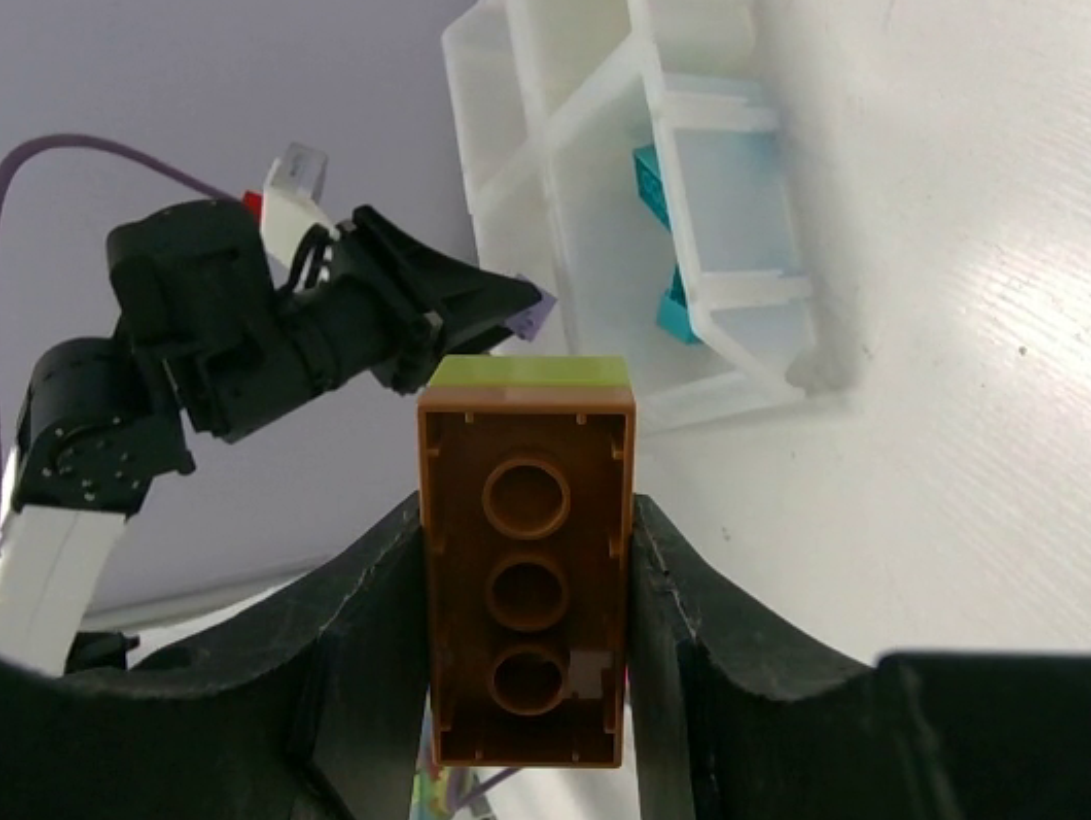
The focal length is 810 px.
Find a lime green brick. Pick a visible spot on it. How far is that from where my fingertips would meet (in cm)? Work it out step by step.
Where the fingertips would meet: pixel (532, 508), depth: about 14.9 cm
Lime green brick: pixel (460, 371), depth: about 13.4 cm
Ahead = object depth - fingertip depth = 13.4 - 14.9 = -1.5 cm
Right of the fingertips: about -1.1 cm
Down from the fingertips: about -2.4 cm
Straight-line distance = sqrt(ahead^2 + right^2 + down^2) = sqrt((-1.5)^2 + (-1.1)^2 + (-2.4)^2) = 3.0 cm
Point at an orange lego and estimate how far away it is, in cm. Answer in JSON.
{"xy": [525, 437], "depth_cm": 12.1}
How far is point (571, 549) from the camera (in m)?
0.127
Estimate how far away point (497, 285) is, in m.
0.495
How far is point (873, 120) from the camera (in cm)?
36.1
